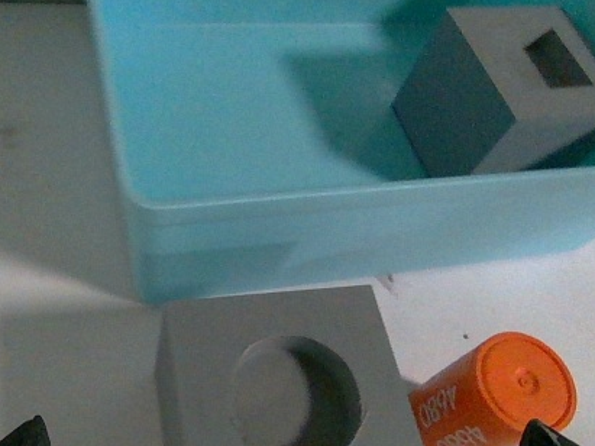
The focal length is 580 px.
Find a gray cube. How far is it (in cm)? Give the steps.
Location: (504, 86)
Edge pixels: (455, 9), (539, 159)
Apparent size = sqrt((539 - 455)**2 + (159 - 9)**2) = 172 px
Real size ~ 10.1 cm
Depth = focal length * real size / apparent size = 580 * 10.1 / 172 = 34.1 cm
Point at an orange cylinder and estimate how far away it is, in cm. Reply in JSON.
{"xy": [472, 411], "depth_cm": 23.6}
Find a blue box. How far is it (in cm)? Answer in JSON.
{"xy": [256, 64], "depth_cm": 40.8}
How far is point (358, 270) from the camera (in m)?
0.318
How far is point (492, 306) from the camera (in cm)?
34.7
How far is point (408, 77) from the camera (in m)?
0.376
